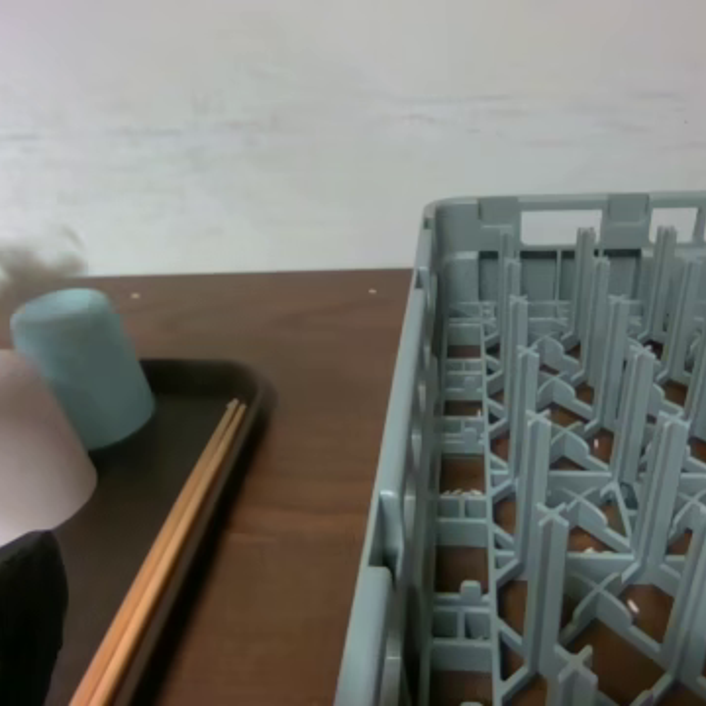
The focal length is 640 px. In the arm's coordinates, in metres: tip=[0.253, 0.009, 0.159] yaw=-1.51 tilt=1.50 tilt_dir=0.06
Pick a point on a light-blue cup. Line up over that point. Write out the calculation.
Light-blue cup: pixel (69, 332)
Where the gripper would land: below the picture
Offset right in the picture ≈ -0.198 m
Offset up in the picture ≈ 0.258 m
Picture right, in the arm's axes = (cos(yaw), sin(yaw)) = (cos(-1.51), sin(-1.51)) = (0.061, -0.998)
Picture up, in the arm's axes = (-sin(yaw), cos(yaw)) = (0.998, 0.061)
Move = offset right × picture right + offset up × picture up = -0.198 × (0.061, -0.998) + 0.258 × (0.998, 0.061) = (0.245, 0.213) m
Target = tip + move = (0.253, 0.009) + (0.245, 0.213) = (0.498, 0.222) m
Distance to move = √(0.245² + 0.213²) = 0.325 m
Lined up already (within 0.02 m)? 0.325 ≥ 0.02, so no
